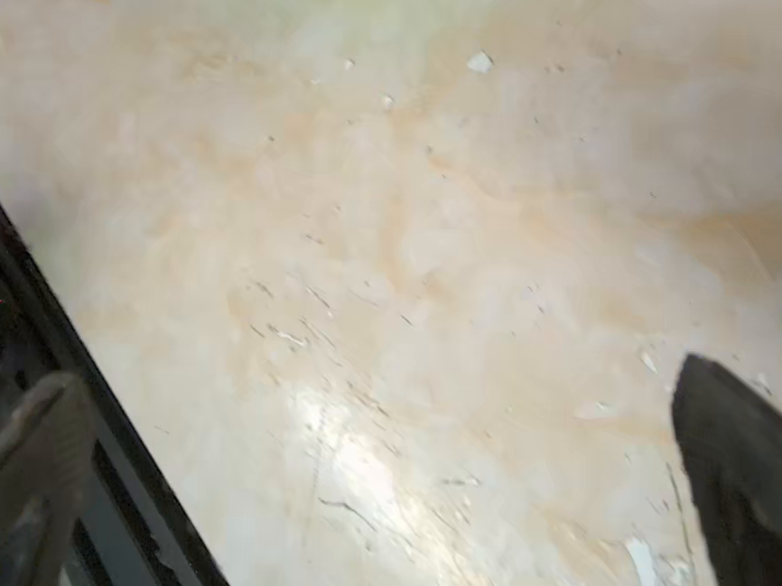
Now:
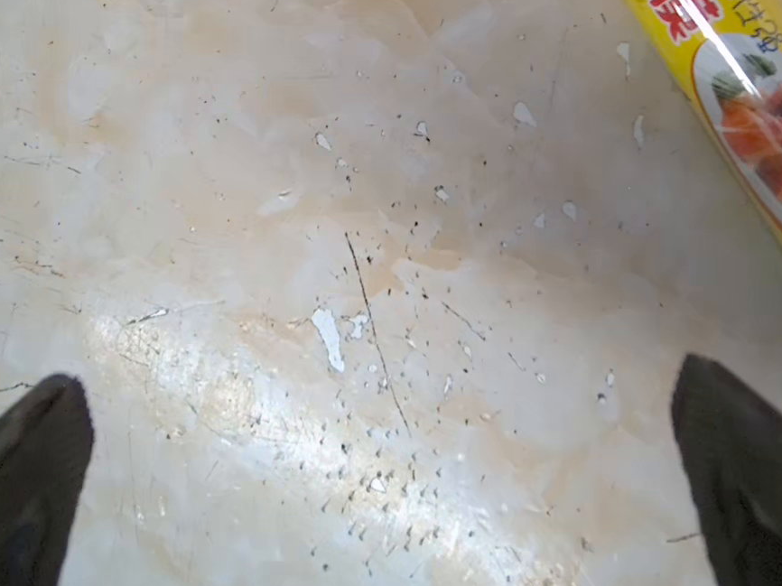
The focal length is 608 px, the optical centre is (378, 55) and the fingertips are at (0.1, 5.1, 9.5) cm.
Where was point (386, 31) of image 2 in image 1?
[723, 263]
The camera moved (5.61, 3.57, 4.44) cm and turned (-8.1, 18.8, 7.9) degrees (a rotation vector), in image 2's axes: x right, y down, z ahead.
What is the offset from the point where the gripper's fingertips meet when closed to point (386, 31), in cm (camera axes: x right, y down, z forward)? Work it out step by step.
Match in image 1: (723, 263)
Lens distortion: small
Without the rotation = (723, 263) rotated by (8.1, -18.8, -7.9) degrees = (503, 123)
Parallax in x = 503 − 386 = 117 px
Pixels from centre = 503 − 378 = 125 px
Depth = (focal length × move right − pixels from centre × move ahead) / parallax = (608 × 5.61 − 125 × 4.44) / 117 = (3410.88 − 555) / 117 = 2855.88 / 117 = 24.4 cm
Right of the camera = (x − centre x) × depth / focal length = (386 − 378) × 24.4 / 608 = 0.3 cm
Down from the camera = (y − centre y) × depth / focal length = (31 − 55) × 24.4 / 608 = -1.0 cm
Offset = (right, down, depth) − fingertips = (0.3, -1.0, 24.4) − (0.1, 5.1, 9.5) = (0.2, -6.1, 14.9) cm
Is that point where the fingertips would close? no
